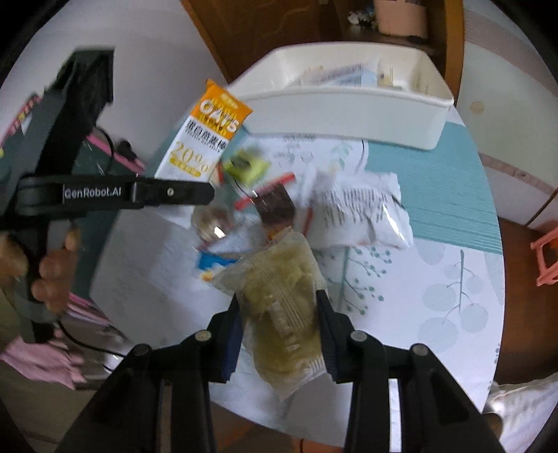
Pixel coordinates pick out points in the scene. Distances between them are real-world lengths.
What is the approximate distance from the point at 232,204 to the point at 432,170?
261 mm

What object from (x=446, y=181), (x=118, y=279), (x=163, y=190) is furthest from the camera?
(x=118, y=279)

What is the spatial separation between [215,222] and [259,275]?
0.414 ft

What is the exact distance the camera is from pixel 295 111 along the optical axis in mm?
241

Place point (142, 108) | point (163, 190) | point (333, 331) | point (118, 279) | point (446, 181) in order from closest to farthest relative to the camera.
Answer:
point (333, 331) < point (163, 190) < point (446, 181) < point (118, 279) < point (142, 108)

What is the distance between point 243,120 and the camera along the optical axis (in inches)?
6.07

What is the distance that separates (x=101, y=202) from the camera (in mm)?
73

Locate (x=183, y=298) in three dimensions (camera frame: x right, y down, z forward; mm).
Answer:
(-117, 71, 233)

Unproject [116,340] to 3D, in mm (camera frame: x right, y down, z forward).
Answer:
(-652, 403, 593)

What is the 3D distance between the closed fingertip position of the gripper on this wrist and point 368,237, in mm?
95

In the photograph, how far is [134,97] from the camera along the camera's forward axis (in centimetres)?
66.4

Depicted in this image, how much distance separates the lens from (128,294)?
0.27m

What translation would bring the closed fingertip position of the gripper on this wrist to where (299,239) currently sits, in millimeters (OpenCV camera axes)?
(11, -37, 1)

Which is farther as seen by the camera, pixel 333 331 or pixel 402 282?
pixel 402 282

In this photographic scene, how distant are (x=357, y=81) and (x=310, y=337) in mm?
294

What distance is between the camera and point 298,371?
0.309 ft

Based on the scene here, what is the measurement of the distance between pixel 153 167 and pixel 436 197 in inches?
20.42

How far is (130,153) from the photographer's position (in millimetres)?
538

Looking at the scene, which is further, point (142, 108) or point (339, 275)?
point (142, 108)

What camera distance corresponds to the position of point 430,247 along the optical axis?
6.77 inches

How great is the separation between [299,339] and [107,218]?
72.0 cm

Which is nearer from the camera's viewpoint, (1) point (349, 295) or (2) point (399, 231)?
(2) point (399, 231)

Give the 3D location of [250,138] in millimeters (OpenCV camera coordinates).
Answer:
(-48, -167, 322)

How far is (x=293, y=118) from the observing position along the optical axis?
0.839 feet

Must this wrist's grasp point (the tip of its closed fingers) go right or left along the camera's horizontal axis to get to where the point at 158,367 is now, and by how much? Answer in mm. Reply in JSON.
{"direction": "left", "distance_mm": 46}

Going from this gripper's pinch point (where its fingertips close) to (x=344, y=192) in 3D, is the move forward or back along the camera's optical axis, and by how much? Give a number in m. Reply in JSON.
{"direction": "forward", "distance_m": 0.035}

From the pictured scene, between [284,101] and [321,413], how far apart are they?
13.49 inches
